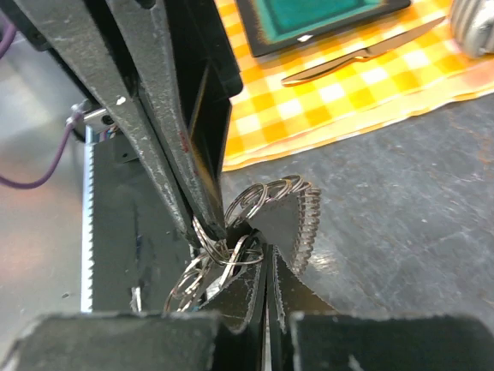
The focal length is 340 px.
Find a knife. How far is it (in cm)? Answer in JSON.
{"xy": [362, 55], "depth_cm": 40.6}
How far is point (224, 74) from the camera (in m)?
0.156
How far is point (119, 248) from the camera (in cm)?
36.3
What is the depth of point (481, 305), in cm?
27.2
